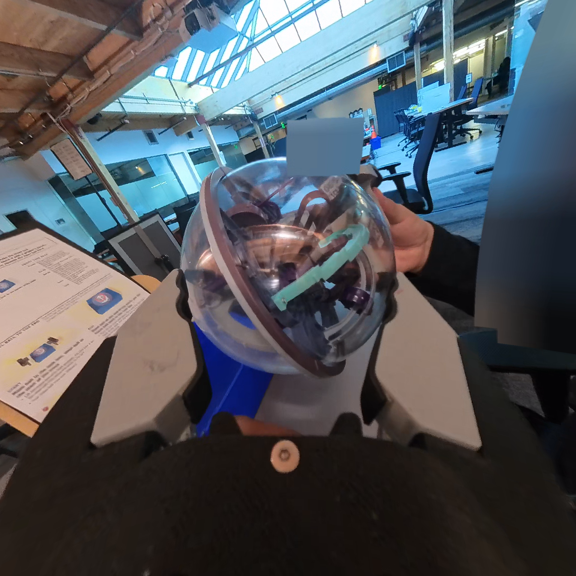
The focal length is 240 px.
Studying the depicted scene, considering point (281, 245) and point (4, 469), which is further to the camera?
point (4, 469)

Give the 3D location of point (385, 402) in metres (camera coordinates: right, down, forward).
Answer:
(0.027, 0.031, 0.066)

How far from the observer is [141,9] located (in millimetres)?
3454

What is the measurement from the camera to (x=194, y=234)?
0.433 feet

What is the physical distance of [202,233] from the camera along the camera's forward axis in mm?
124

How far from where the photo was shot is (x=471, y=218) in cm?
230.9

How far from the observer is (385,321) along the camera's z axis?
97 millimetres

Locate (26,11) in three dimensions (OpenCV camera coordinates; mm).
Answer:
(-3091, -3265, 2857)

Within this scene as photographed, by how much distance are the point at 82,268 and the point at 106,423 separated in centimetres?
62.7

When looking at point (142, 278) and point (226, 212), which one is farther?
point (142, 278)

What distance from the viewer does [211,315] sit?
12.8 centimetres

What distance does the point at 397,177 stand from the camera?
1.768 m

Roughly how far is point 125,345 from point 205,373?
2.9 cm

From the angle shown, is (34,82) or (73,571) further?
(34,82)

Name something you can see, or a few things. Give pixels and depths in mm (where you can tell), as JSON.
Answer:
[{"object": "maze ball", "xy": [286, 271], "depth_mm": 122}, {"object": "grey-brown seam ring", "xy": [257, 308]}]

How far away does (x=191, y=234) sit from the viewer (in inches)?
5.28

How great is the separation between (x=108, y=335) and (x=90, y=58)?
19.364ft

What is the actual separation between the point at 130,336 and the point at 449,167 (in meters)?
5.165
